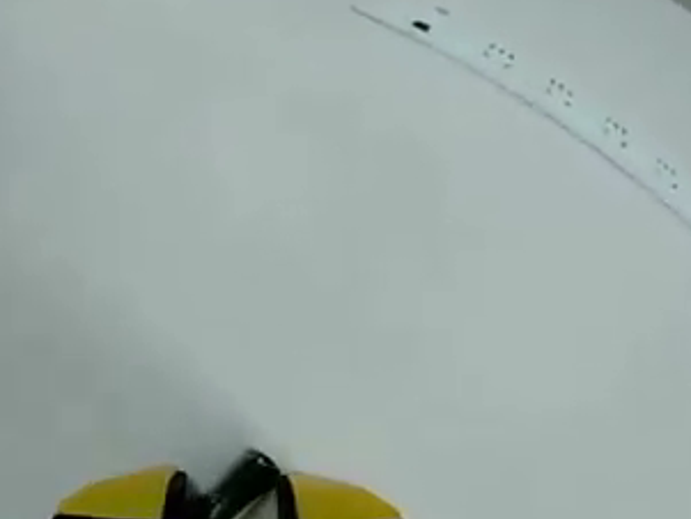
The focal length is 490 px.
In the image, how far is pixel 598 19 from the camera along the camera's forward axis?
378 millimetres

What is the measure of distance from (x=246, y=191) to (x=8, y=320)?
9.7 centimetres

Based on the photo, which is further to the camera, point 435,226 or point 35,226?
point 435,226

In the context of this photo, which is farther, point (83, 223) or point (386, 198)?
point (386, 198)

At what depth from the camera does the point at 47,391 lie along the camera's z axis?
12.1 centimetres

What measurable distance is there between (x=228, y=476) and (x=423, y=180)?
0.137 metres

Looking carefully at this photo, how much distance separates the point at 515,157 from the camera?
0.224 metres

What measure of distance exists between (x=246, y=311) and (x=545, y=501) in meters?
0.121

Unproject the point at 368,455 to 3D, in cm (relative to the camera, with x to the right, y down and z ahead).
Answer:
(0.9, 5.8, 13.7)

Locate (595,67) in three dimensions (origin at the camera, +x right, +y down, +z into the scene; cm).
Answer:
(19.6, -13.8, 31.1)

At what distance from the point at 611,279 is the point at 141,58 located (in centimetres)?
24.4

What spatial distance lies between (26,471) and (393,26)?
0.283 metres

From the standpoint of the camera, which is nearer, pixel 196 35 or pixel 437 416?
pixel 437 416

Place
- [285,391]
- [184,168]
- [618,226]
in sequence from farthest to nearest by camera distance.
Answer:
[618,226], [184,168], [285,391]

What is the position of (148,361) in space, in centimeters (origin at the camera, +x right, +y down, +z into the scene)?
(-5.8, 3.1, 13.5)

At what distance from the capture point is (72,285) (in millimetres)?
141

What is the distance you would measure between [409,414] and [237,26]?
209mm

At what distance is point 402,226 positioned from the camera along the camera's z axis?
184mm

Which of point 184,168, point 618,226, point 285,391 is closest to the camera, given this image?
point 285,391

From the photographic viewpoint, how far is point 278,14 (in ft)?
0.821

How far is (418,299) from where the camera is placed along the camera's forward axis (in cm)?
16.9

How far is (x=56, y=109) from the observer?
180 mm

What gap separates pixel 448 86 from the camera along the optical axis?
243mm
